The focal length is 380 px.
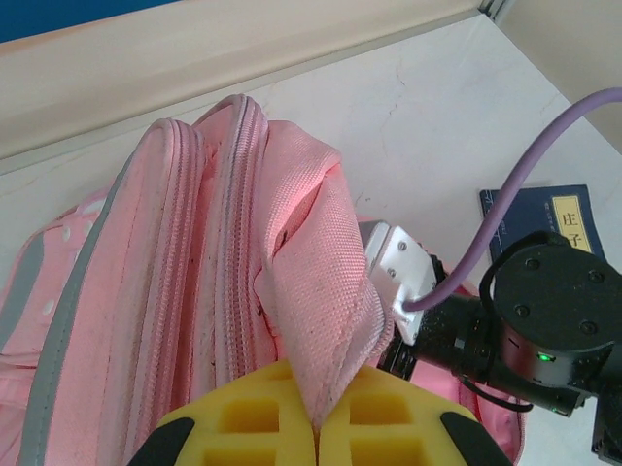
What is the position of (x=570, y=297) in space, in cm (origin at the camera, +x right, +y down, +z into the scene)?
(12.4, 3.1, 18.1)

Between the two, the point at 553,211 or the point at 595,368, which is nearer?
the point at 595,368

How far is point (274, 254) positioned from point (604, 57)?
754 mm

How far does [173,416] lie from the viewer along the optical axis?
0.064 m

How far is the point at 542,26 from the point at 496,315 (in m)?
0.693

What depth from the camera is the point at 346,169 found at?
20.24 inches

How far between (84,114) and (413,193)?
44.3 cm

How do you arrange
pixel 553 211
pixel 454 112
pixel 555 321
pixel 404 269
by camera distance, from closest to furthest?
pixel 555 321
pixel 404 269
pixel 553 211
pixel 454 112

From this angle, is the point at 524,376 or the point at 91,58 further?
the point at 91,58

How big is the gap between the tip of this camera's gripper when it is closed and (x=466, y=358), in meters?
0.196

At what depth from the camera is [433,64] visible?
0.616 metres

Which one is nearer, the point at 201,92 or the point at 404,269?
the point at 404,269

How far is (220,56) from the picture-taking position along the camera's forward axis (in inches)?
20.62

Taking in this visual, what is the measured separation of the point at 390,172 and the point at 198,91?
29.3cm

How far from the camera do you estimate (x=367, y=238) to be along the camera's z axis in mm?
238

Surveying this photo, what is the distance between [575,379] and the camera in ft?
0.638

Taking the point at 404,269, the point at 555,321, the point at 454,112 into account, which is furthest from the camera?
the point at 454,112

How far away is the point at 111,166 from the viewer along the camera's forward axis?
47.4cm

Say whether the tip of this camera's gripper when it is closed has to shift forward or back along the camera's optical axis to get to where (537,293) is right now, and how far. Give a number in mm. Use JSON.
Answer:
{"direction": "forward", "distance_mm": 93}

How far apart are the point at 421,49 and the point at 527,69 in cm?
18.5

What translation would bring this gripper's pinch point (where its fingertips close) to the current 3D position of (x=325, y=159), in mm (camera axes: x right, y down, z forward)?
(2, -54, 8)

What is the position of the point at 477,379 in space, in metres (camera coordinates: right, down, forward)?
(0.111, 0.098, 0.254)

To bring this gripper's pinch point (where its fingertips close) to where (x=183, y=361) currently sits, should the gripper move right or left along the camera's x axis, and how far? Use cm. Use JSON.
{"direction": "left", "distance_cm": 4.1}

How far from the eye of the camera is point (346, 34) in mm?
604

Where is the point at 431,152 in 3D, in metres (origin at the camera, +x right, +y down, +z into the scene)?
(0.171, -0.113, 0.543)

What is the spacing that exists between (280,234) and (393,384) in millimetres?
42

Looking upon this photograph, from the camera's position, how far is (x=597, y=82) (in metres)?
0.624
